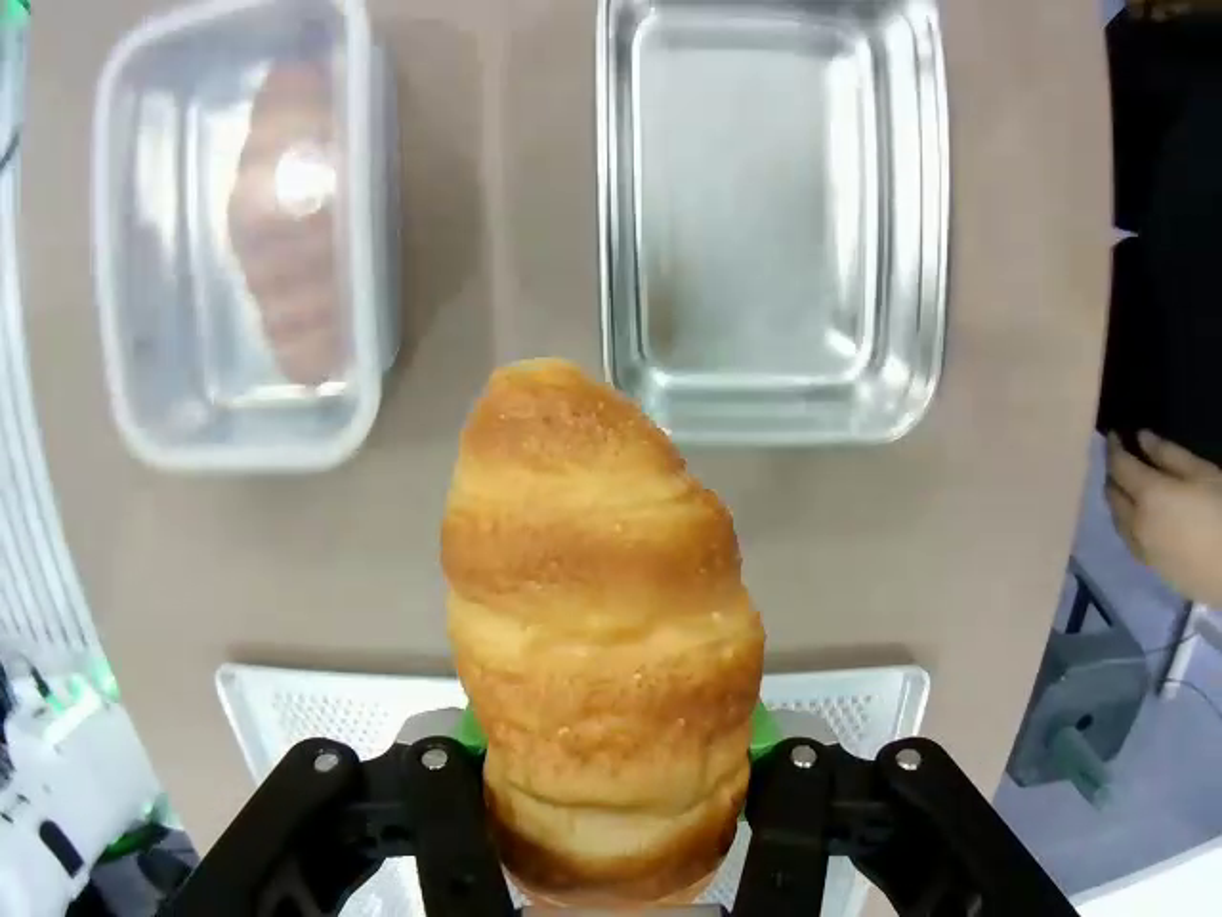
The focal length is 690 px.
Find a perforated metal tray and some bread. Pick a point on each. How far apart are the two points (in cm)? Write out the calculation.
Perforated metal tray: pixel (277, 707), depth ≈ 36.9 cm
Bread: pixel (608, 631), depth ≈ 9.1 cm
Offset across the image ≈ 23.5 cm
Depth offset = 36.9 - 9.1 = 27.8 cm
Total distance = √(offset across the image² + depth offset²) = √(23.5² + 27.8²) = 36.4 cm
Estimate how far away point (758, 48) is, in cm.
25.2
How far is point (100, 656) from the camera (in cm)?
53.2
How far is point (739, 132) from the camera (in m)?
0.27
